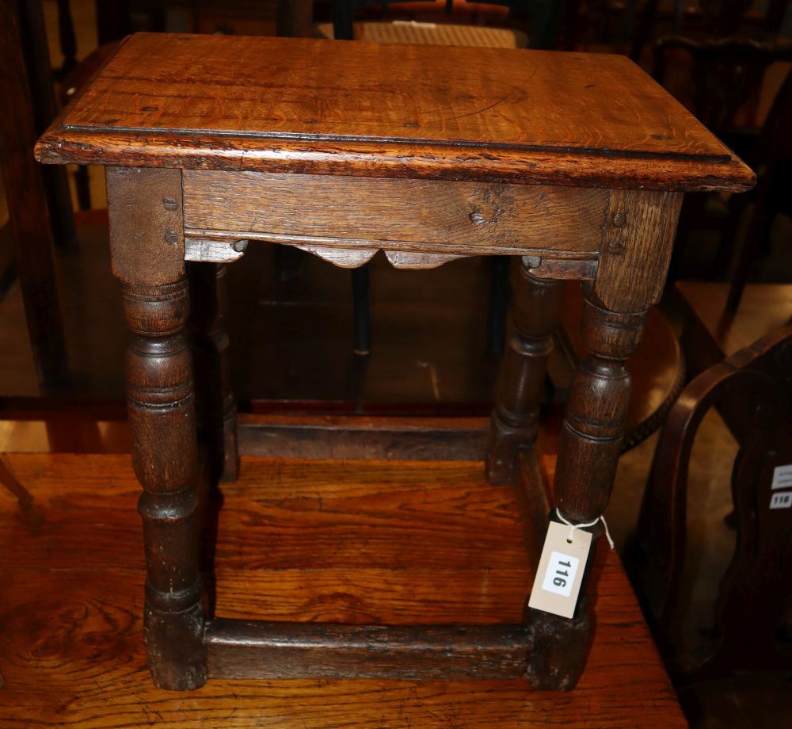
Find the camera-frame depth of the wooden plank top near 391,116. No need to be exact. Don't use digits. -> Forty inches.
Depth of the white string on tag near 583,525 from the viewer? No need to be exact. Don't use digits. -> Forty-five inches.
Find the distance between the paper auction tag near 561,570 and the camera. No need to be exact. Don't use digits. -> Forty-five inches.
